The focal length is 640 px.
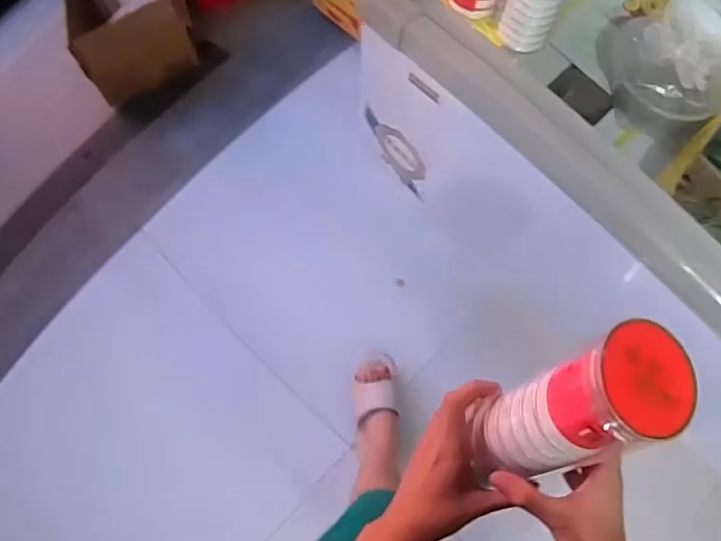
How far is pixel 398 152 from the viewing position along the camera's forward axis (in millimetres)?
1205

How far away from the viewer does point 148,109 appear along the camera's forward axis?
171.7cm

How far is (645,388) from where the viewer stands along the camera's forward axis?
38.8 centimetres

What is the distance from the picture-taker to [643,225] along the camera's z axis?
802 millimetres

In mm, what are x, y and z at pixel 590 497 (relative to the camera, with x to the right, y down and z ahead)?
(177, 183, 466)

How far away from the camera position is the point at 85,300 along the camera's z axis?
60.69 inches

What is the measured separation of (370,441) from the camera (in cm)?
144.9

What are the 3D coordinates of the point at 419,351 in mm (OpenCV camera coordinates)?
(138, 192, 1510)

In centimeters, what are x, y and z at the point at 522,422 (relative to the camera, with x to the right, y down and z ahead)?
(12.4, 11.9, 48.0)

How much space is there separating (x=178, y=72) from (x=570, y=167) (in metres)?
1.262

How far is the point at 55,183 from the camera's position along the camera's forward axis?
1.659m

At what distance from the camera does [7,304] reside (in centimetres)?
158.4

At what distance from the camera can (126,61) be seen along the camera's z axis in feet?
5.152
